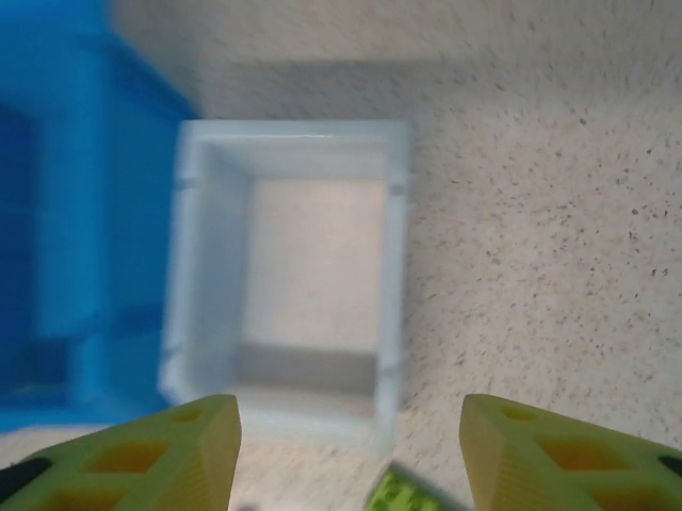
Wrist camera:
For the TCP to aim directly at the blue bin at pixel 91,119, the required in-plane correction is twelve centimetres left and five centimetres up.
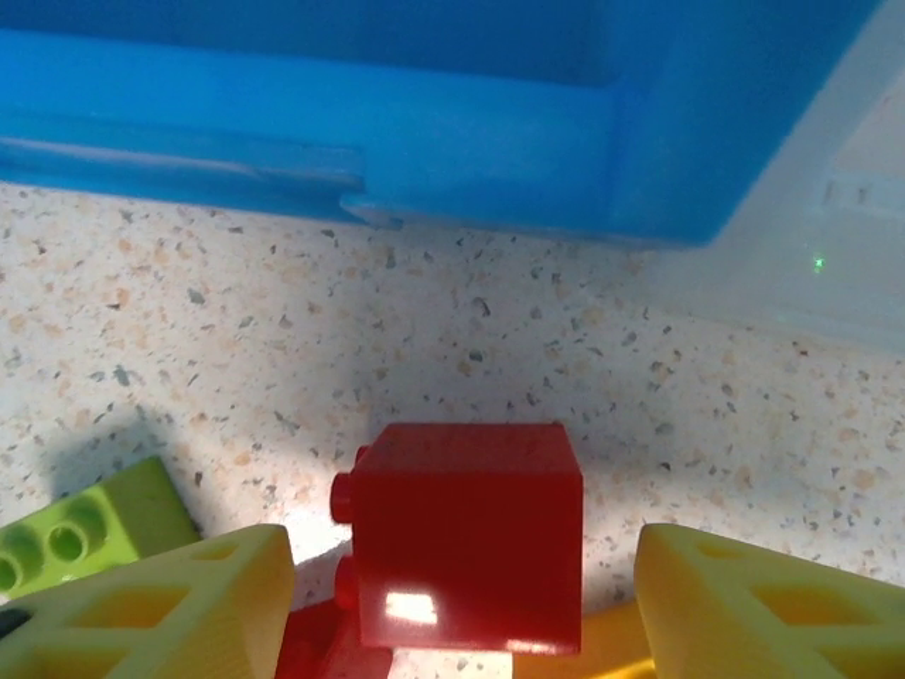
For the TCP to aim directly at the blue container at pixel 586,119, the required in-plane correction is one centimetre right and seven centimetres up.
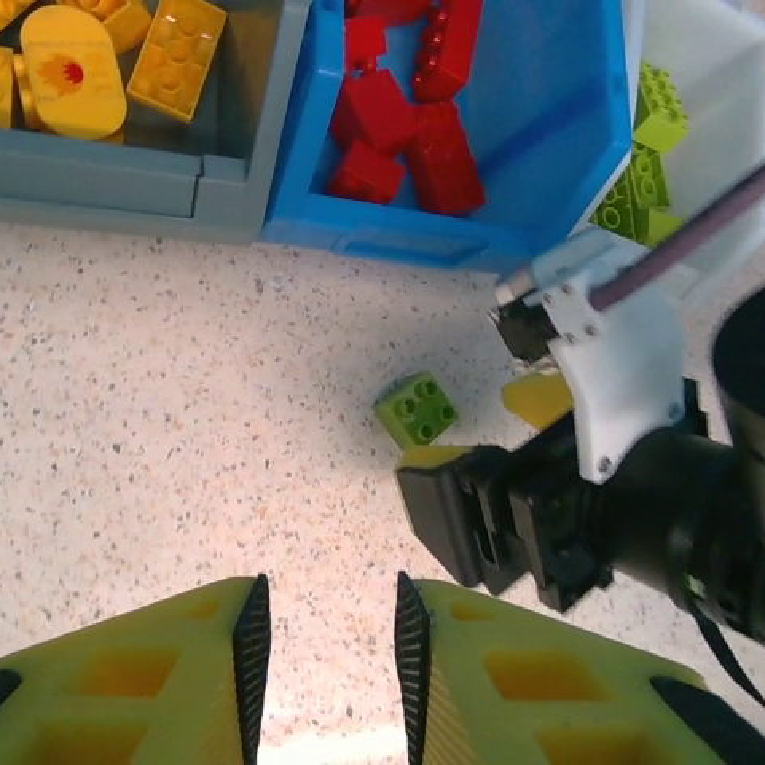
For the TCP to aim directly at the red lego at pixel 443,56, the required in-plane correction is six centimetres right and eight centimetres up.
